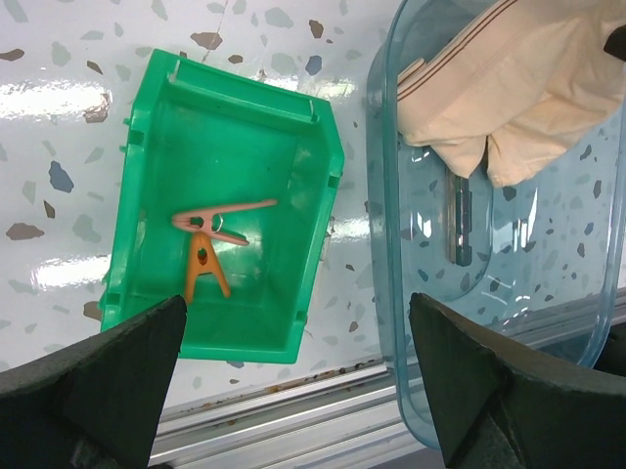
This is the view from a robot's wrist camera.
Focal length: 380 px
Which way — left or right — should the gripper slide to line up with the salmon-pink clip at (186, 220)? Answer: left
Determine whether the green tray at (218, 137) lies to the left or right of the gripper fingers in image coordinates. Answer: left
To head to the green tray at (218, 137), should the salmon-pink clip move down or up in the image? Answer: up
